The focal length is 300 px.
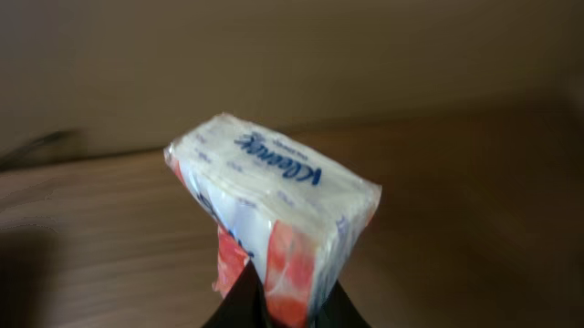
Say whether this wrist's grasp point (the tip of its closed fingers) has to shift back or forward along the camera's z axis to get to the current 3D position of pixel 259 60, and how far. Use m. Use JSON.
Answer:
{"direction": "forward", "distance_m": 0.143}

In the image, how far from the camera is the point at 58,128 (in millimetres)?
248

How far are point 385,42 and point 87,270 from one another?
31.9cm

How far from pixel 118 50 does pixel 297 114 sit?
179 mm

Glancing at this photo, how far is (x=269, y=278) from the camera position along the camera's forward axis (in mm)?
64

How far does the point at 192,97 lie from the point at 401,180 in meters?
0.244

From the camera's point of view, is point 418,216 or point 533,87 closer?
point 418,216

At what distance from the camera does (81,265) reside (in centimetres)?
24.6

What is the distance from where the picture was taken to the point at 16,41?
172 mm

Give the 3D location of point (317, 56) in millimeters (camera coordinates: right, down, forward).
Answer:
(24, -90, 250)

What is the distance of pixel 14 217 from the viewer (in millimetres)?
251

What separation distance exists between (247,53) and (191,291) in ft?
0.670

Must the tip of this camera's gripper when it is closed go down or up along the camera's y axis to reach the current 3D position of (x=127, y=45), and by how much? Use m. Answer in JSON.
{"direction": "up", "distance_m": 0.112}

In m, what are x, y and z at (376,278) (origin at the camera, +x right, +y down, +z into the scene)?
(0.086, 0.114, 0.290)

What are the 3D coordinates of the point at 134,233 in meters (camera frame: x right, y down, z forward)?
(-0.139, 0.064, 0.264)

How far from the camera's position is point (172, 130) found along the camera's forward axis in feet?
0.956

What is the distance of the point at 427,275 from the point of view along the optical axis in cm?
30.2

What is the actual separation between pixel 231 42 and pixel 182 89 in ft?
0.205

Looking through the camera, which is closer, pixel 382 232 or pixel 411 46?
pixel 411 46

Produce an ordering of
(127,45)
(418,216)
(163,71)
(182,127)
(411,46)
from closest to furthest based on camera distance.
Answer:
(127,45), (163,71), (411,46), (182,127), (418,216)

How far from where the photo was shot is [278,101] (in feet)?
0.971

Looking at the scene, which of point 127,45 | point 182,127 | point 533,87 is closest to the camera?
point 127,45

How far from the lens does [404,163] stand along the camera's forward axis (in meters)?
0.354

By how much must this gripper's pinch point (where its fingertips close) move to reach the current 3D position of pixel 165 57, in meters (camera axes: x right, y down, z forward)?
(-0.088, -0.110, 0.116)

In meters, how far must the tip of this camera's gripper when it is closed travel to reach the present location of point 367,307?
0.221

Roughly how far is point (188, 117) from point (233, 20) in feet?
0.375

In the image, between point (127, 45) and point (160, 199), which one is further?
point (160, 199)
